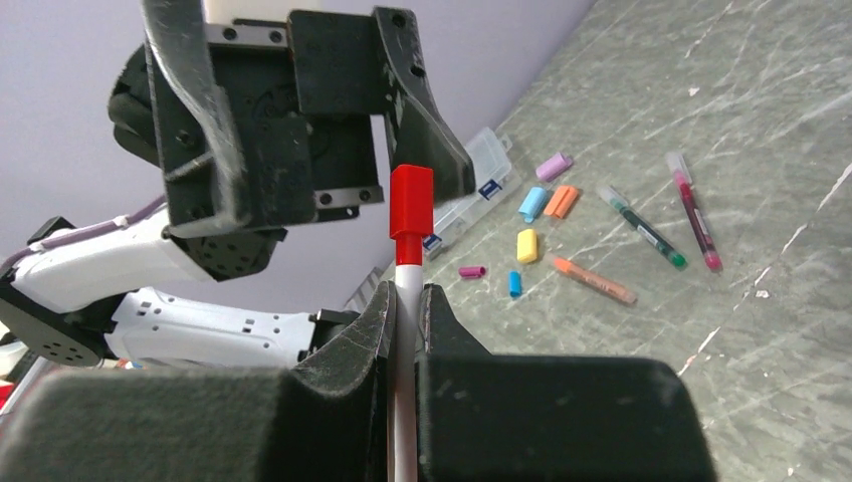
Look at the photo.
1. When painting this scene from back to front, would the red cap near <412, 180> be painted before the pink cap near <558, 165>? Return JSON.
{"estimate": "no"}
2. If you reflected this image in a mirror held along its side edge, would the reflection show the pink cap near <558, 165> to the right or left of the red cap near <412, 180>? Return JSON.
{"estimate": "left"}
3. If you number the objects in this photo along a horizontal line so that the red cap near <412, 180> gets a smaller number than the pink cap near <558, 165>, do you start counting from the left or right? Return JSON.
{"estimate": "left"}
